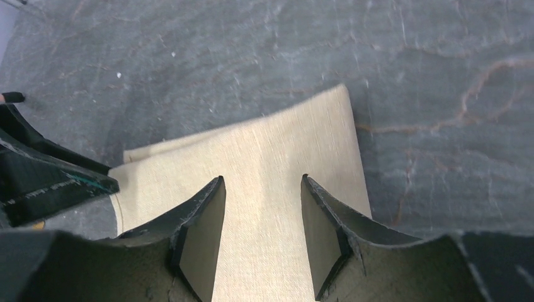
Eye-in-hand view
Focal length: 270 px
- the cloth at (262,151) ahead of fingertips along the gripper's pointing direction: 0.05 m
